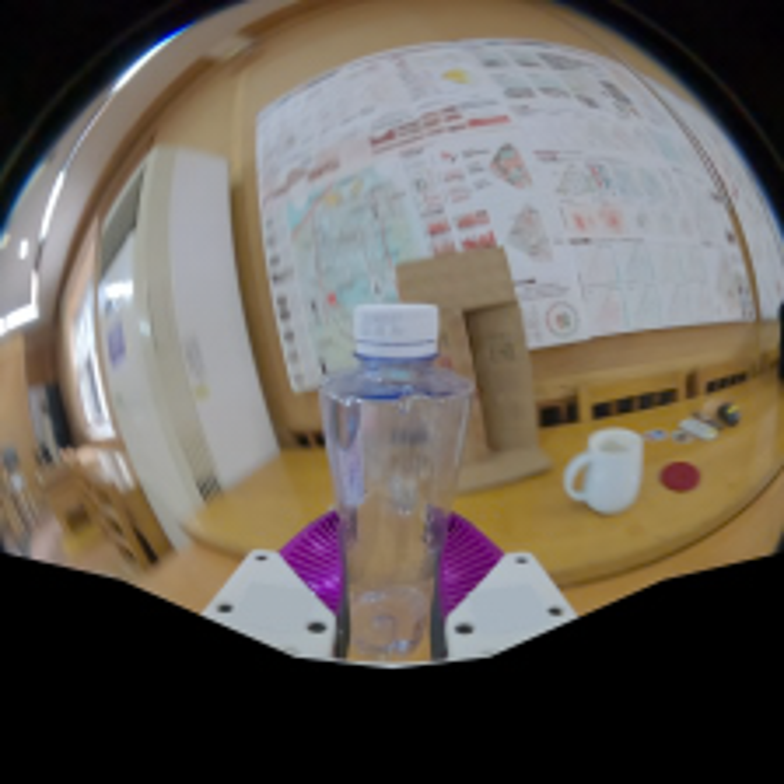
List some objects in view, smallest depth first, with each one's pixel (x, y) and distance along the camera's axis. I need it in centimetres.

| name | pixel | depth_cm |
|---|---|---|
| white mug | [614, 456] | 30.1 |
| brown cardboard box | [474, 292] | 51.8 |
| wooden chair | [610, 397] | 61.5 |

